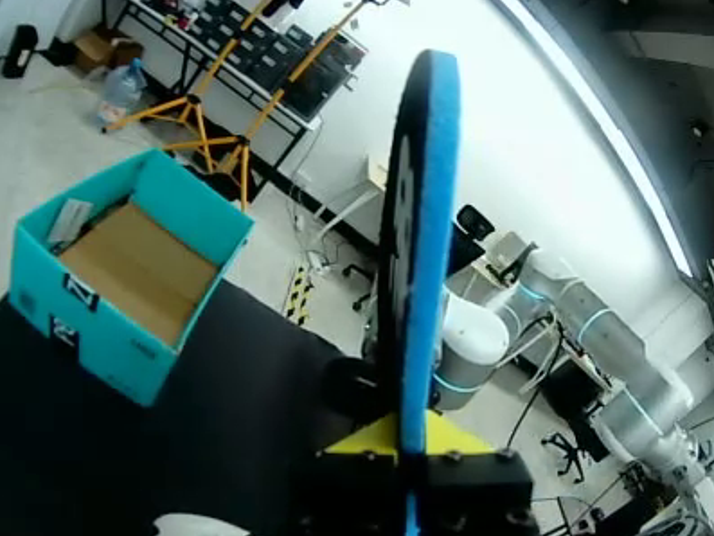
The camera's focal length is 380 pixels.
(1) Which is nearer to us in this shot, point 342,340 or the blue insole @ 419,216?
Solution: The blue insole @ 419,216.
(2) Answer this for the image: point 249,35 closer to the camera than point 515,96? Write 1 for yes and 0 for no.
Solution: 1
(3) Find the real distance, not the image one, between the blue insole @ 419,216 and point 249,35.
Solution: Approximately 307 centimetres.
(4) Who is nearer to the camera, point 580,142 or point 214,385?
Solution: Point 214,385.
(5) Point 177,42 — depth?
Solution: Approximately 283 centimetres.
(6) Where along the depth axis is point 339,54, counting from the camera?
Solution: Approximately 255 centimetres.
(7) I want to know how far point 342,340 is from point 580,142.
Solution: Approximately 298 centimetres.
